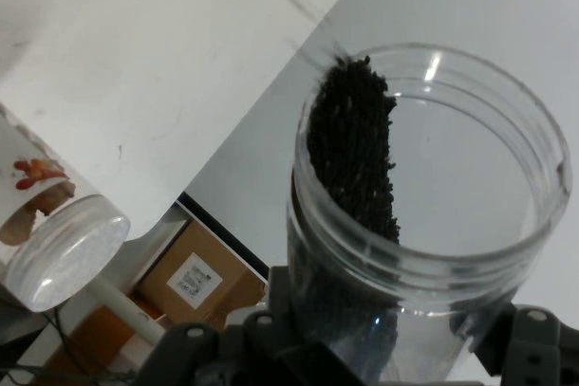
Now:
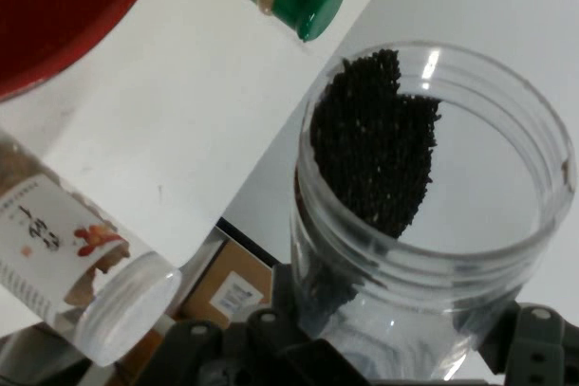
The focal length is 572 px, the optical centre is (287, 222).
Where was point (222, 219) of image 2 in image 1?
[185, 194]
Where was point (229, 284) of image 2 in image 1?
[188, 265]
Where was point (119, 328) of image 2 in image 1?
[54, 270]
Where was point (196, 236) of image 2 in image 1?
[156, 207]
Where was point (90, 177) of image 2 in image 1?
[43, 122]
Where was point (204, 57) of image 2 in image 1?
[176, 9]
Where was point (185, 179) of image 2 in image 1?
[148, 143]
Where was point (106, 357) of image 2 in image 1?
[39, 301]
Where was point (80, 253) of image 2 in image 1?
[18, 186]
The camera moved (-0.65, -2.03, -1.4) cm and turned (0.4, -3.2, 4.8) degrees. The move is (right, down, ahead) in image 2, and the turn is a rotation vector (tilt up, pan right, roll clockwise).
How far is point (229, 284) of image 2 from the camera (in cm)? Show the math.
Same point in image 1: (188, 265)
Lens distortion: small
With the camera's turn undone = (188, 265) rotated by (-0.4, 3.2, -4.8) degrees = (225, 275)
Parallax in y = 275 − 284 = -9 px, too small to triangulate
Estimated depth ≈ 135.7 cm
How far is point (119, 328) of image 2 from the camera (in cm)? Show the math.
Same point in image 1: (54, 270)
Lens distortion: small
With the camera's turn undone = (54, 270) rotated by (-0.4, 3.2, -4.8) degrees = (95, 291)
Parallax in y = 291 − 328 = -37 px
Pixels from centre = 291 − 222 = 69 px
Depth = (focal length × move down − pixels from centre × move ahead) ÷ parallax = (572 × (-2.03) − 69 × (-1.4)) ÷ (-37) = (-1161.16 − (-96.6)) ÷ (-37) = -1064.56 ÷ (-37) = 28.8 cm
